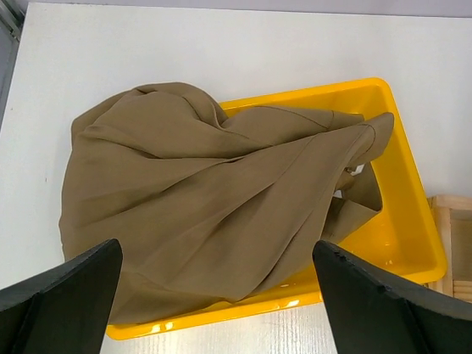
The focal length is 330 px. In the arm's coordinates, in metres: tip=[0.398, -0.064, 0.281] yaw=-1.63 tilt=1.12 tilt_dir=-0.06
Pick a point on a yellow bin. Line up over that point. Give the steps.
Yellow bin: pixel (413, 199)
Where the gripper would land: (221, 273)
Offset right in the image ≈ 0.220 m
Offset up in the image ≈ 0.085 m
Image right, in the arm's axes = (cos(yaw), sin(yaw)) = (cos(-1.63), sin(-1.63)) = (-0.059, -0.998)
Image up, in the arm's axes = (-sin(yaw), cos(yaw)) = (0.998, -0.059)
Move = offset right · image right + offset up · image up = 0.220 · (-0.059, -0.998) + 0.085 · (0.998, -0.059) = (0.072, -0.225) m
Target = tip + move = (0.398, -0.064) + (0.072, -0.225) = (0.470, -0.289) m
Length of the move = √(0.072² + (-0.225)²) = 0.236 m
Already lined up (within 0.02 m)? 0.236 ≥ 0.02, so no
